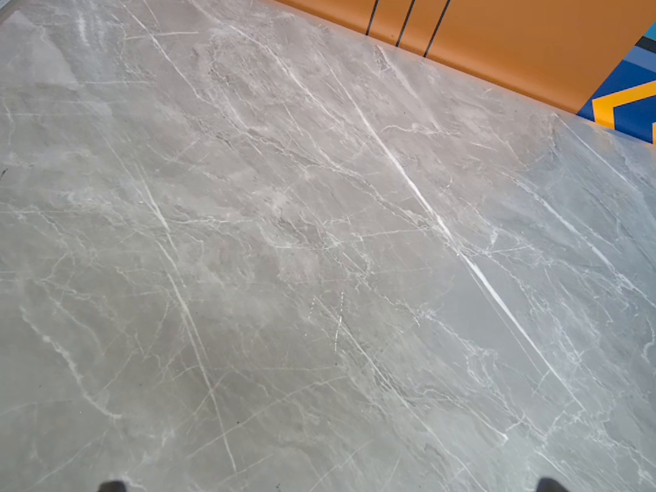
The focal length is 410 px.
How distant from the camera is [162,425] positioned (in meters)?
0.218

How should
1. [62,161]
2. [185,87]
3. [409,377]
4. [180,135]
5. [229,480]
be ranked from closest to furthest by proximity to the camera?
[229,480] → [409,377] → [62,161] → [180,135] → [185,87]

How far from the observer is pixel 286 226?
30.4 cm

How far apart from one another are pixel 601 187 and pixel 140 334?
43.9cm

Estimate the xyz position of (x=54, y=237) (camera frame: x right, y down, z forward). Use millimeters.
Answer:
(-171, -5, 259)

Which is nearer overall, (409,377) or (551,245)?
(409,377)

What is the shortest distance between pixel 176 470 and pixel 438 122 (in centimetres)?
35.3

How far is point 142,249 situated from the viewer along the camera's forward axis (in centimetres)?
26.8

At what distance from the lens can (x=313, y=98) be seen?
38.4cm

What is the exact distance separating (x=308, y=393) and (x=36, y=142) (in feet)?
0.809

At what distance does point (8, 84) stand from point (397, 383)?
0.345 metres

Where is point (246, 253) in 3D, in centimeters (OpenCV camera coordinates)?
(-5.6, 0.6, 28.4)

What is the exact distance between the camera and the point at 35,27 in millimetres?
349

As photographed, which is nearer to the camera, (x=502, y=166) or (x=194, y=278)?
(x=194, y=278)

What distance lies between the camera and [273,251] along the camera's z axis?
0.950 ft

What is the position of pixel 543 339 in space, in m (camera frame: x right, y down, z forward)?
(0.161, 0.066, 0.303)

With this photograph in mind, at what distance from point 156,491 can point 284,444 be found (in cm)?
6.7

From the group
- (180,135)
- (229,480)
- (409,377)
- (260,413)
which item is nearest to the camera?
(229,480)

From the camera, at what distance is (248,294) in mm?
269

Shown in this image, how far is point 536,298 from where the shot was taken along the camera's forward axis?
1.058 ft

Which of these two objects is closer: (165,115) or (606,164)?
(165,115)

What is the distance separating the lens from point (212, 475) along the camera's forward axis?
0.690ft

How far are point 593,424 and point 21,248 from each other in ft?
1.265
